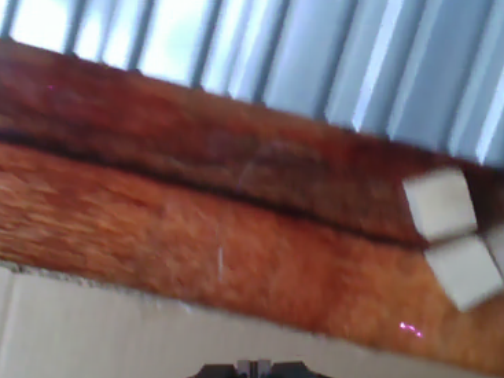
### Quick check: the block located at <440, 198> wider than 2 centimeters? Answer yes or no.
yes

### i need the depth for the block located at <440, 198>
approximately 36.3 centimeters

